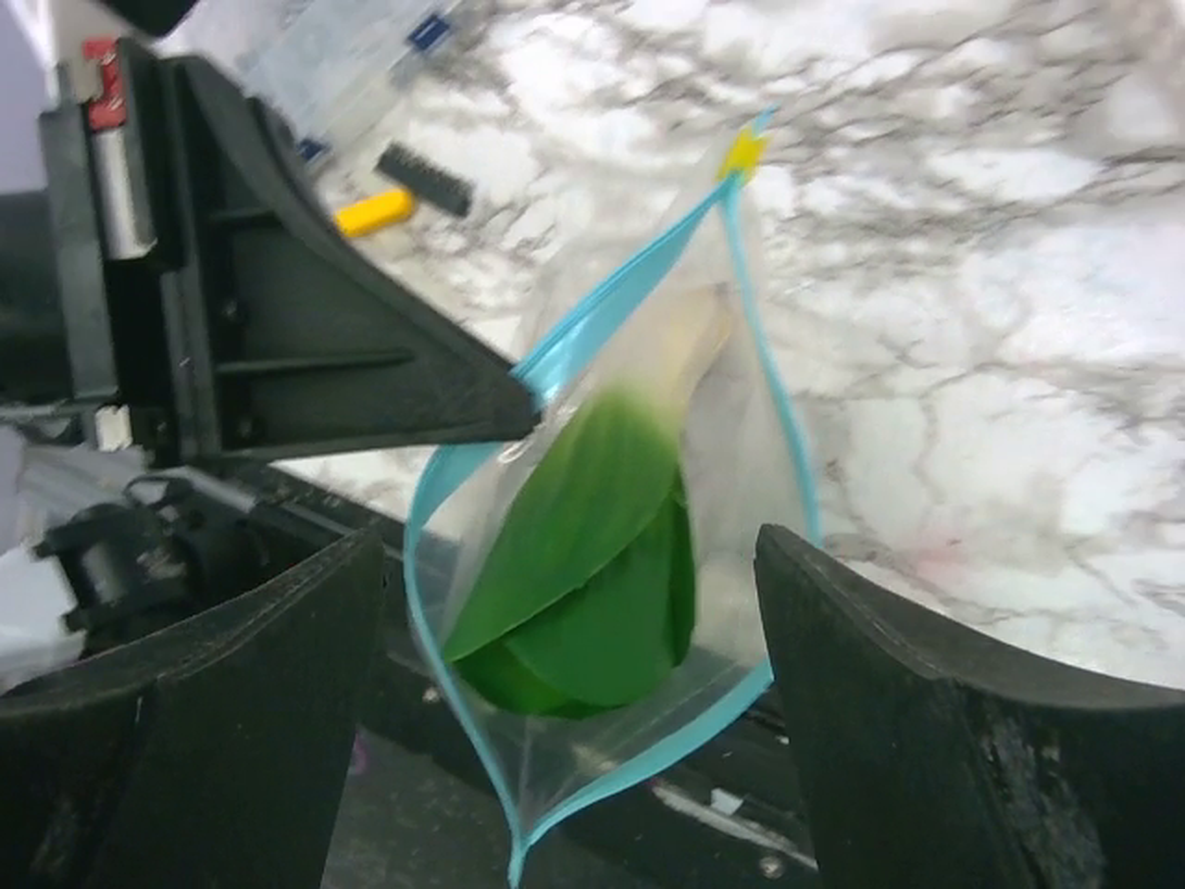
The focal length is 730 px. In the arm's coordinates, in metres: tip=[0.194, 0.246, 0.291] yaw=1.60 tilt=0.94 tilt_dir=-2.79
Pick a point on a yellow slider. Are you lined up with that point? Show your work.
Yellow slider: at (389, 208)
Going straight down, the gripper lands at: (784, 481)
Error right in the picture ≈ -0.252 m
Error up in the picture ≈ 0.181 m
Picture right, in the arm's axes = (cos(yaw), sin(yaw)) = (cos(1.60), sin(1.60)) = (-0.029, 1.000)
Picture up, in the arm's axes = (-sin(yaw), cos(yaw)) = (-1.000, -0.029)
Move = error right × picture right + error up × picture up = -0.252 × (-0.029, 1.000) + 0.181 × (-1.000, -0.029) = (-0.174, -0.257) m
New position = tip + move = (0.194, 0.246) + (-0.174, -0.257) = (0.020, -0.011) m
Distance to move = √((-0.174)² + (-0.257)²) = 0.310 m
Lined up (within 0.02 m)? 0.310 ≥ 0.02, so no
